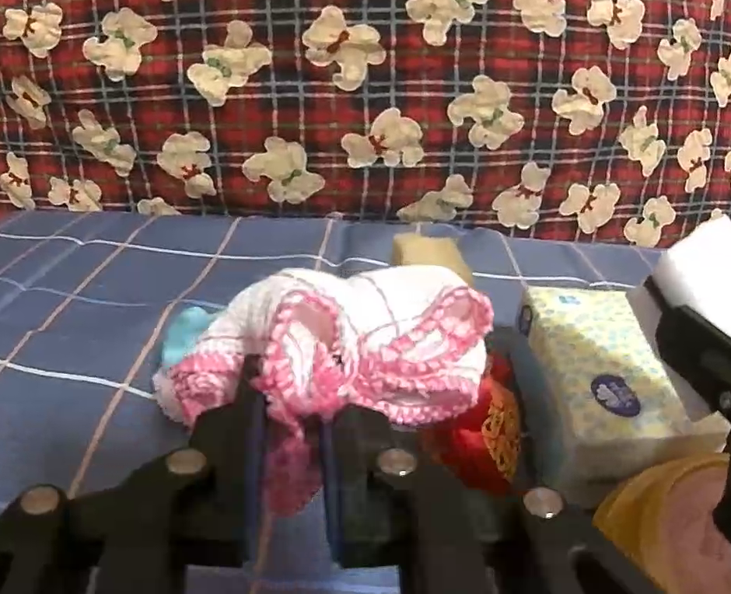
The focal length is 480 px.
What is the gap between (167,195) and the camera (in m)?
0.46

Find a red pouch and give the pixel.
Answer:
(493, 433)

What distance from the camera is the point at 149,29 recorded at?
0.34m

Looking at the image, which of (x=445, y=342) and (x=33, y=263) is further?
(x=33, y=263)

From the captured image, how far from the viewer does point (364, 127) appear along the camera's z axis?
1.343ft

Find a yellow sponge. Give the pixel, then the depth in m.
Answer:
[430, 252], 0.279 m

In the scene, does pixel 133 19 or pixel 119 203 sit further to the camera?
pixel 119 203

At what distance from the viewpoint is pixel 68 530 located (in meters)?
0.06

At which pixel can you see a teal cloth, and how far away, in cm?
[182,332], 20.8 cm

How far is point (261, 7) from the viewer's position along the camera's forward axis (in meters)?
0.34

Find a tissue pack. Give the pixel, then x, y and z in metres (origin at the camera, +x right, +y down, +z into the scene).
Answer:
(594, 372), at (0.106, 0.036, 0.200)

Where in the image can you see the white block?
(727, 285)

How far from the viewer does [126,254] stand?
0.37 meters

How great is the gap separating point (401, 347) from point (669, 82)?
491mm

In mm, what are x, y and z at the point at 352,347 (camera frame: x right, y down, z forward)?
(-3, 13, 122)

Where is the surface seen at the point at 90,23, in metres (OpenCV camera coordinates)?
(-0.248, -0.252, 0.331)

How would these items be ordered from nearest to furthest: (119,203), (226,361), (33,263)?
(226,361), (33,263), (119,203)

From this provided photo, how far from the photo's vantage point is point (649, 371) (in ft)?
0.65

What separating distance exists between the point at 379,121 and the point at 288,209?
0.414 ft

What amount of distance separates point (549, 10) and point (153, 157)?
411 millimetres

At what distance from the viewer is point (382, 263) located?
0.39 metres

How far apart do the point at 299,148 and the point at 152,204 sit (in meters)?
0.18
